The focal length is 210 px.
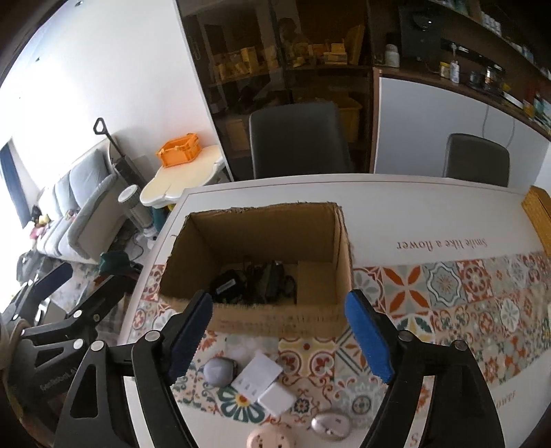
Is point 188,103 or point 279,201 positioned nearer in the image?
point 279,201

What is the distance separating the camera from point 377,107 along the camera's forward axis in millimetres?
764

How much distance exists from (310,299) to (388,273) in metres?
0.158

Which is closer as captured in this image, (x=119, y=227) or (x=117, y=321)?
(x=117, y=321)

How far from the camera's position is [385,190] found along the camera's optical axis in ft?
1.625

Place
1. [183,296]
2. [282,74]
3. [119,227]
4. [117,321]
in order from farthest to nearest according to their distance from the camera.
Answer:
[119,227] → [282,74] → [117,321] → [183,296]

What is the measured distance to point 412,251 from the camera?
0.375m

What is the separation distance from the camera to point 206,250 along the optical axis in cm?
37.1

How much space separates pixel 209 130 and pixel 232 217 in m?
1.362

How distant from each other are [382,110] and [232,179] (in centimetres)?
95.8

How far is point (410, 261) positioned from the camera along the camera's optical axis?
361 millimetres

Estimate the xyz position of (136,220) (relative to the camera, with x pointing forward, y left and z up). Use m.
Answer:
(1.385, 1.104, 0.130)

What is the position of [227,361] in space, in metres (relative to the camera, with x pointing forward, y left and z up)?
(0.284, 0.081, -0.193)

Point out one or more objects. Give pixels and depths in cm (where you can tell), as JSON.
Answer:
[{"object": "silver mouse", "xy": [331, 424]}, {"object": "white cube", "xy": [277, 401], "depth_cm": 23.2}, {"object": "white flat charger", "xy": [257, 376], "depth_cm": 27.1}, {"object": "open cardboard box", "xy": [276, 321], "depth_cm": 23.3}]

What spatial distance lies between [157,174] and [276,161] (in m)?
1.053

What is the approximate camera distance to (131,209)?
1279mm

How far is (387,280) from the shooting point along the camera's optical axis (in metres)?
0.348

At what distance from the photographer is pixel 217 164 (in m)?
1.227
